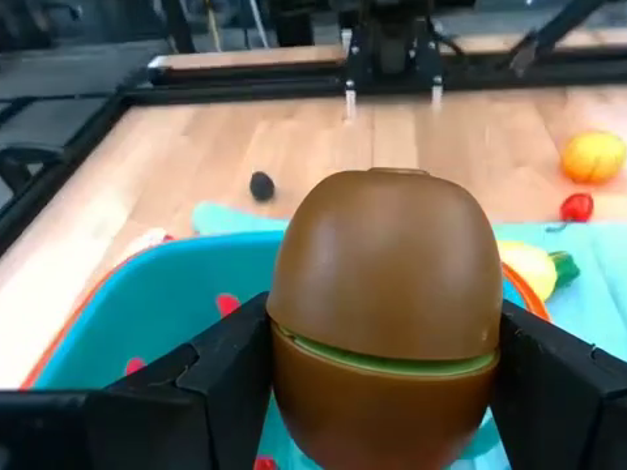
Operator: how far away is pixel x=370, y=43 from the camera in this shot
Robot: 57.5 centimeters
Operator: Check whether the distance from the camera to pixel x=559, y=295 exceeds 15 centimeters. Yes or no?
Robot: Yes
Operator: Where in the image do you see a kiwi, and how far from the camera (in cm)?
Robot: x=384, y=313, 7.4 centimeters
